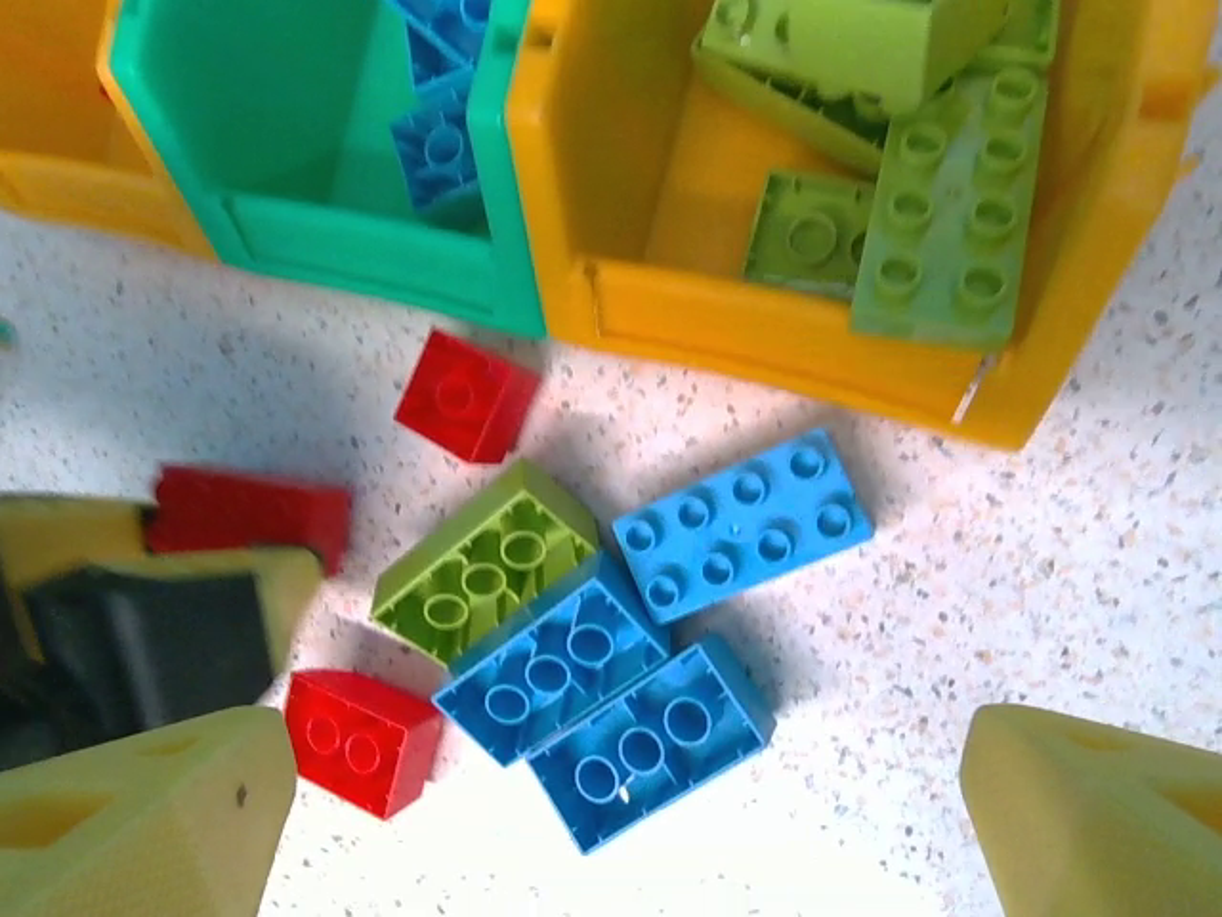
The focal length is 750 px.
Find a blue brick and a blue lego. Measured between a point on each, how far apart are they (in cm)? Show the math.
Blue brick: pixel (583, 640), depth ≈ 21.1 cm
Blue lego: pixel (766, 516), depth ≈ 19.6 cm
Offset in the image plane ≈ 6.1 cm
Depth offset = 21.1 - 19.6 = 1.5 cm
Distance = √(offset in the image plane² + depth offset²) = √(6.1² + 1.5²) = 6.3 cm
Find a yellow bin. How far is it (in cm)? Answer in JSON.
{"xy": [642, 170], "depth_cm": 20.3}
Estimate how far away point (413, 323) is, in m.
0.26
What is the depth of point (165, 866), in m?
0.07
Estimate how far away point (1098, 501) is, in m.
0.19
